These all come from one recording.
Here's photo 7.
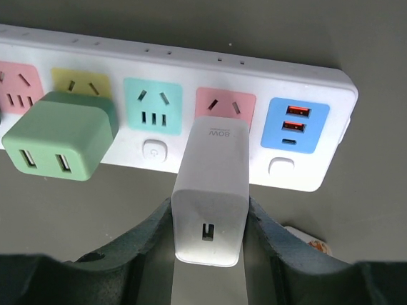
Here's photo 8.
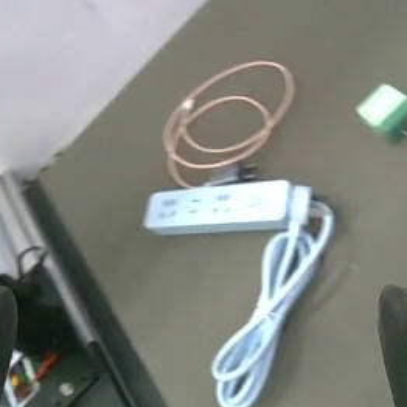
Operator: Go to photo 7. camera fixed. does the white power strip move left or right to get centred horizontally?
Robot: left
